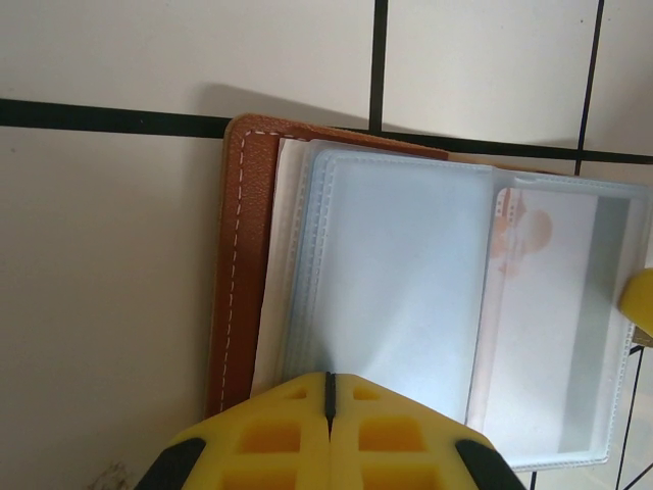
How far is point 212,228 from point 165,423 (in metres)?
0.041

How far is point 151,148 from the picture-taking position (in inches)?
2.82

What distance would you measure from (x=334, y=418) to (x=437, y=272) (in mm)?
48

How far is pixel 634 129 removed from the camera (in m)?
0.171

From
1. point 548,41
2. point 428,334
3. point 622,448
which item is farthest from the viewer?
point 622,448

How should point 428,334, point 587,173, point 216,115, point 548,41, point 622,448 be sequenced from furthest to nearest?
point 622,448, point 587,173, point 548,41, point 428,334, point 216,115

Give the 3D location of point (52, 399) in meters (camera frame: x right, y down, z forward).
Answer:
(-0.048, 0.027, 0.070)

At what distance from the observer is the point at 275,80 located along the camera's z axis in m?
0.082

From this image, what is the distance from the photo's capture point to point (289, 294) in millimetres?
84

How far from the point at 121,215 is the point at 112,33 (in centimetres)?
3.0

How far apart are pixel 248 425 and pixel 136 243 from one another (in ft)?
0.125

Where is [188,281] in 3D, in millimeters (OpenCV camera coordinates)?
(-27, 7, 79)

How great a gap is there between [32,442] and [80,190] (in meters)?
0.045

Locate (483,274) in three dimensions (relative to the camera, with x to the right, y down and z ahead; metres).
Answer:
(0.044, 0.007, 0.112)

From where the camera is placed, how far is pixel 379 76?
95 millimetres

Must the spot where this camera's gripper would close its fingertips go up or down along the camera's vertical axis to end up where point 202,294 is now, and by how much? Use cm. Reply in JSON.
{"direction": "up", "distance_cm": 2.5}

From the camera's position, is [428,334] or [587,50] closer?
[428,334]

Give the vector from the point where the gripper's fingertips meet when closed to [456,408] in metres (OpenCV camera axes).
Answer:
(0.037, 0.013, 0.023)

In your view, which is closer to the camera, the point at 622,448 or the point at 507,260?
the point at 507,260

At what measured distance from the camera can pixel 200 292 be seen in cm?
8.1

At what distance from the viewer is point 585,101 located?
0.146 meters

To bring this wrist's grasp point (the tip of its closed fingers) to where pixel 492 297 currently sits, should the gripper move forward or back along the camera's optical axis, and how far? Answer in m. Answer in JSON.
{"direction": "forward", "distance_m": 0.022}

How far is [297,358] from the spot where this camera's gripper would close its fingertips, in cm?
1.4

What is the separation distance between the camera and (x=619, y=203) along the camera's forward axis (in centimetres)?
12.6

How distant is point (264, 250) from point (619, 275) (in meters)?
0.120

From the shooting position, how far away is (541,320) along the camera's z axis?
0.124 m

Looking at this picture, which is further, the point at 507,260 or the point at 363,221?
the point at 507,260
